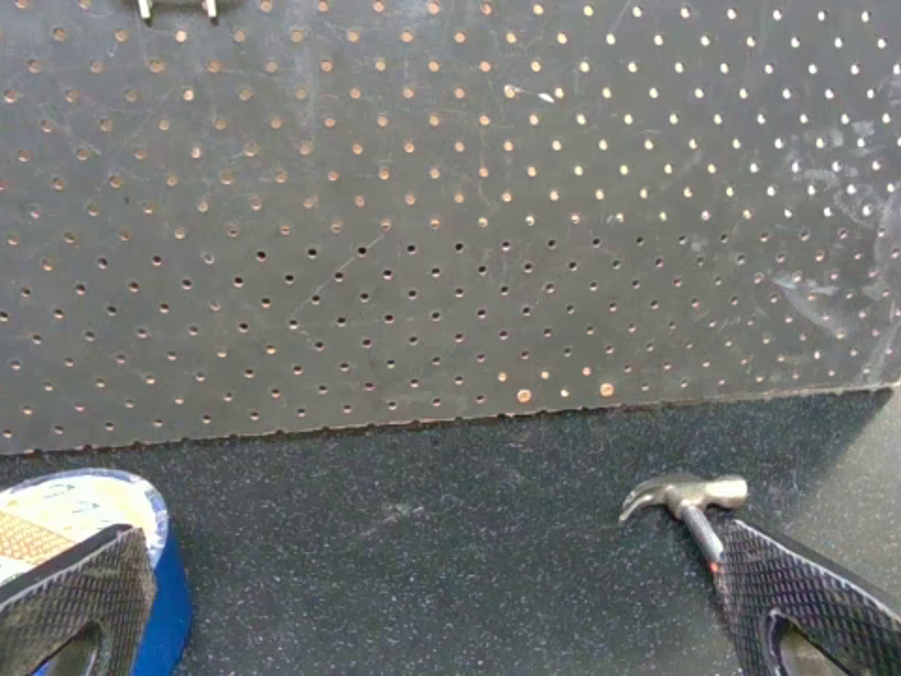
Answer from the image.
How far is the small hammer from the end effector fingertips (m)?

0.236 m

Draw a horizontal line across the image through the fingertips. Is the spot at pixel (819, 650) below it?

yes

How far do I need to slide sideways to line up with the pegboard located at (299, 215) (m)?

left 0.073 m

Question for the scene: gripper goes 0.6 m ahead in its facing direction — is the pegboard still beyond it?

no

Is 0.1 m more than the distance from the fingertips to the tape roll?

no

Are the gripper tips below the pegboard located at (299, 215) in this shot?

yes

